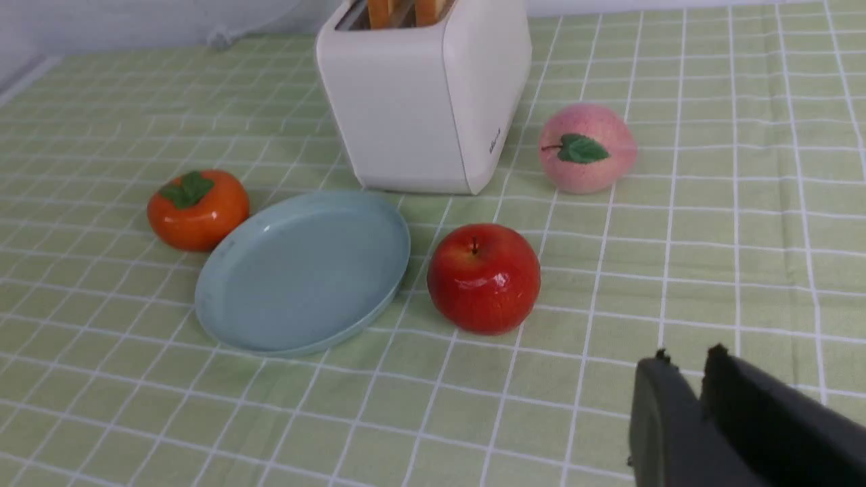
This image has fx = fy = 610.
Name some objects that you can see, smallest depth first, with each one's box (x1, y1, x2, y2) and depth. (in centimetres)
- red apple: [427, 223, 541, 335]; 40.5 cm
- white knife block: [315, 0, 532, 194]; 47.8 cm
- pink peach: [539, 103, 637, 194]; 48.5 cm
- blue plate: [196, 191, 410, 357]; 53.5 cm
- orange persimmon: [147, 170, 250, 252]; 55.3 cm

